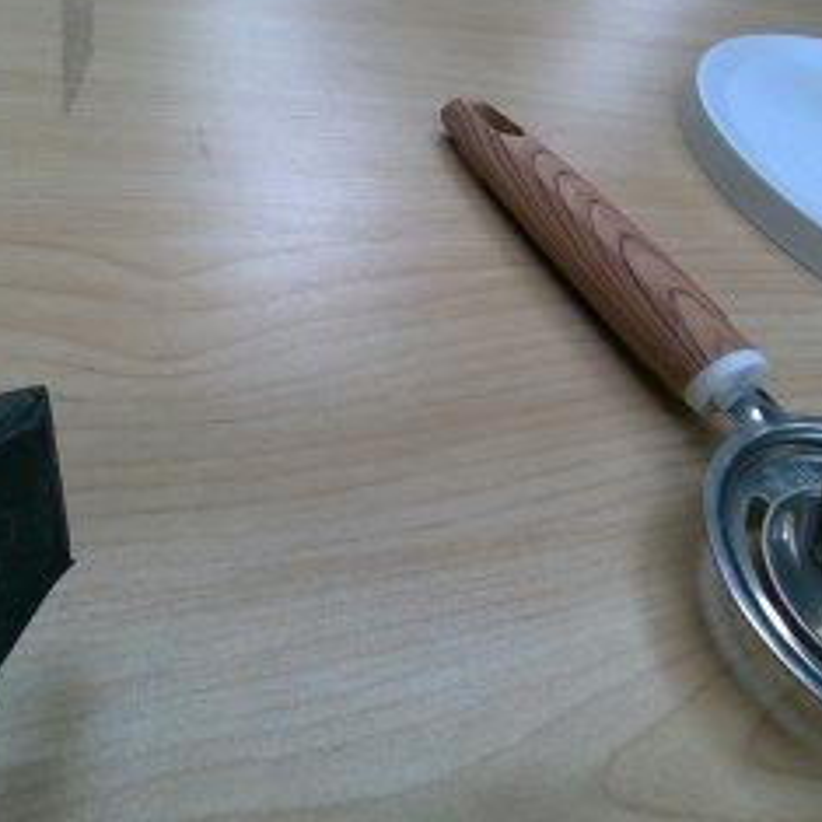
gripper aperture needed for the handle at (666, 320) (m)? 0.020 m
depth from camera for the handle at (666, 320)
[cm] 16.8 cm
